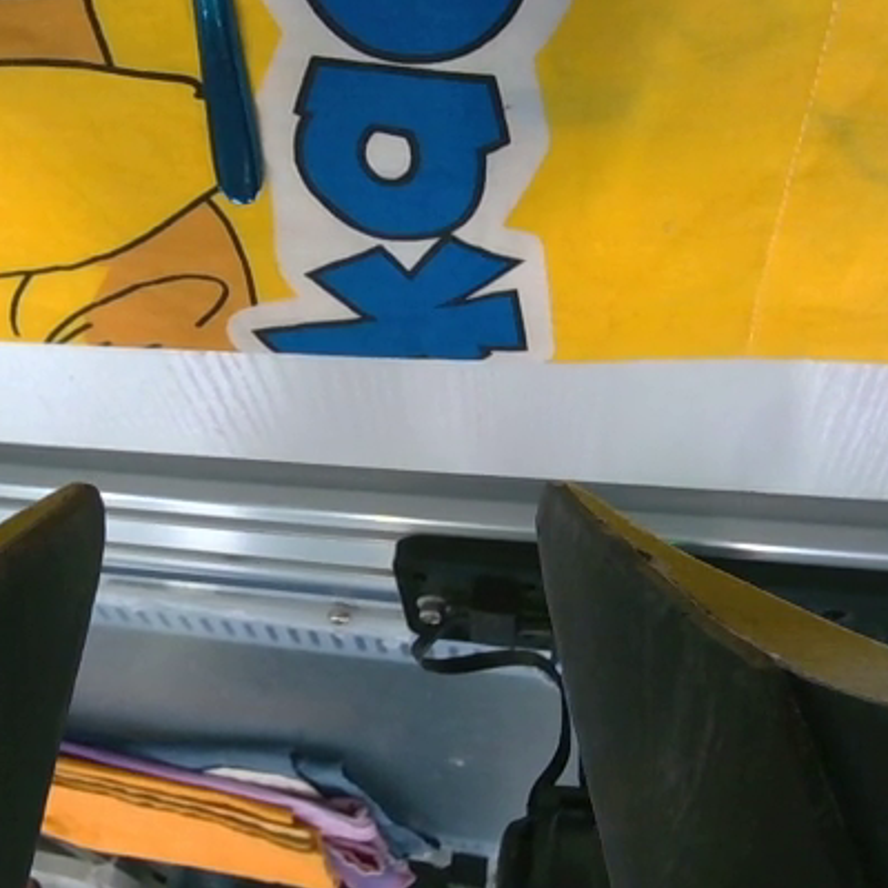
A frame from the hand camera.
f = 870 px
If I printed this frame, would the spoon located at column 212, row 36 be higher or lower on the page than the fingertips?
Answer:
The spoon located at column 212, row 36 is higher in the frame.
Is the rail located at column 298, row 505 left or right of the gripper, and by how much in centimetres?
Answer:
Should be 1.1 centimetres to the left.
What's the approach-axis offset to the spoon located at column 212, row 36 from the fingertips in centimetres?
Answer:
8.0 centimetres forward.
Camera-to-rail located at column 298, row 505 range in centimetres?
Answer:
Depth: 32.0 centimetres.
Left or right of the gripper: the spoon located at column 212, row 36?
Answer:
That's left.
